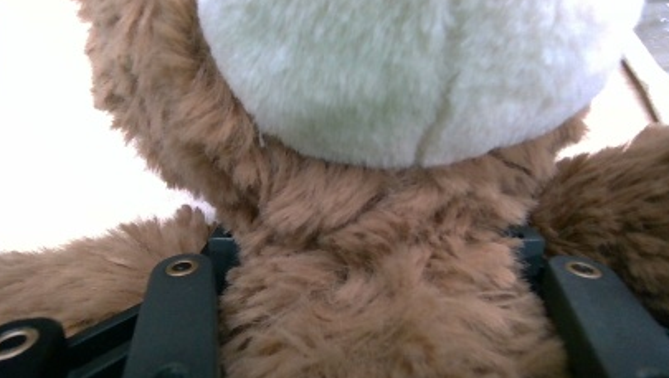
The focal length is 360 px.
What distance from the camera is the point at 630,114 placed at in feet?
0.558

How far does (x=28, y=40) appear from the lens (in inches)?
6.95

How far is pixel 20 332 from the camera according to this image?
5.6 centimetres

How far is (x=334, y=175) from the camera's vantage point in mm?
73

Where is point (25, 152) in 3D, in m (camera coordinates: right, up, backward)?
(-0.138, 0.016, -0.157)

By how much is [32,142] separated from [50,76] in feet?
0.116

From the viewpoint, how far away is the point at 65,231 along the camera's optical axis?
146 millimetres

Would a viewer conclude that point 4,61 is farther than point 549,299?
Yes

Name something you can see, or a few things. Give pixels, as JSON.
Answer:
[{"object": "teddy bear", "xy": [377, 263]}]

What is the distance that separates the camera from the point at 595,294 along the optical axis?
0.063 meters

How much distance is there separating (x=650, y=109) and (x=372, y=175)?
6.95 inches

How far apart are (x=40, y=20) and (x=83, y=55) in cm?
3.4

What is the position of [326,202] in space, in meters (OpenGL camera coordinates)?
(-0.002, -0.003, -0.072)

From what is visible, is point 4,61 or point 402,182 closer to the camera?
point 402,182

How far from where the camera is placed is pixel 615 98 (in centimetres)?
17.3

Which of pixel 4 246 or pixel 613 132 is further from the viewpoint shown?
pixel 613 132

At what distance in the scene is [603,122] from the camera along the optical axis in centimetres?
16.8

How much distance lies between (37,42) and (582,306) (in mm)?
242
